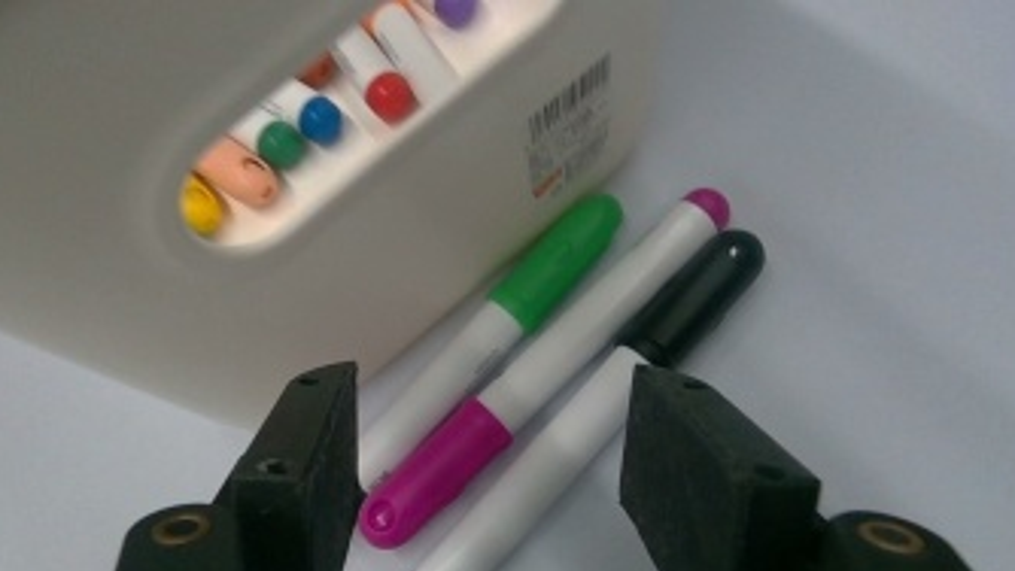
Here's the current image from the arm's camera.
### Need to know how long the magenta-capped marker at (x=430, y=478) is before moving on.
It's 4.6 centimeters long.

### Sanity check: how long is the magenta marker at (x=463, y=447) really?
Approximately 13.6 centimeters.

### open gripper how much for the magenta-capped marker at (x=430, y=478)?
Something like 1.7 centimeters.

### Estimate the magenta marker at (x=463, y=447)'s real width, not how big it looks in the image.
It measures about 1.3 centimeters.

